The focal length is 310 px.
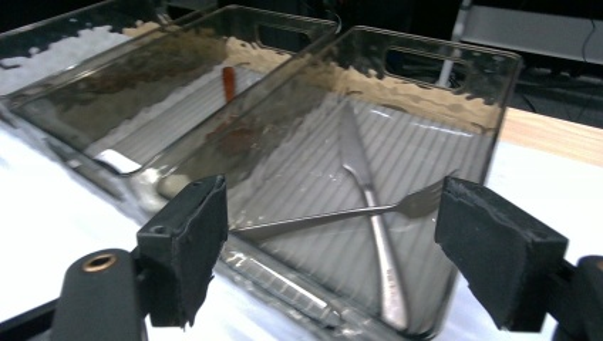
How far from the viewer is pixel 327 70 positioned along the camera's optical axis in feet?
0.998

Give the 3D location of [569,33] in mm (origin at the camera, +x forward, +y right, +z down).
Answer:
(1183, 1032, -528)

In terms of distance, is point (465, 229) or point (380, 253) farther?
point (380, 253)

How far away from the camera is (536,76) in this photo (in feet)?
5.120

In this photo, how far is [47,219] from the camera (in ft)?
0.837

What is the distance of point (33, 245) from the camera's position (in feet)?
0.781

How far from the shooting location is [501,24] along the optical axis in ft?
4.190

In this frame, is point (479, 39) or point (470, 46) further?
point (479, 39)

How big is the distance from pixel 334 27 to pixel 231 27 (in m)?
0.148

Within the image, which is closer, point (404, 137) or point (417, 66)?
point (404, 137)

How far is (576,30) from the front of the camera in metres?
1.171

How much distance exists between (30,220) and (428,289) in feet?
1.028

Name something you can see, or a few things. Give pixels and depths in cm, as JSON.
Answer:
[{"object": "fork", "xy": [336, 216], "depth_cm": 23.8}, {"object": "knife", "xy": [380, 237], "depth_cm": 22.3}]

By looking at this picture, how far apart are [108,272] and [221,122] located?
0.171 meters

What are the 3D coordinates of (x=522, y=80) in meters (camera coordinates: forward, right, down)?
(1.544, 1.114, -0.454)

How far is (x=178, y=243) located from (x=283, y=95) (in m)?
0.205

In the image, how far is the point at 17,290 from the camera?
0.213 meters

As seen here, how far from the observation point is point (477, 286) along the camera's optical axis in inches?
3.09
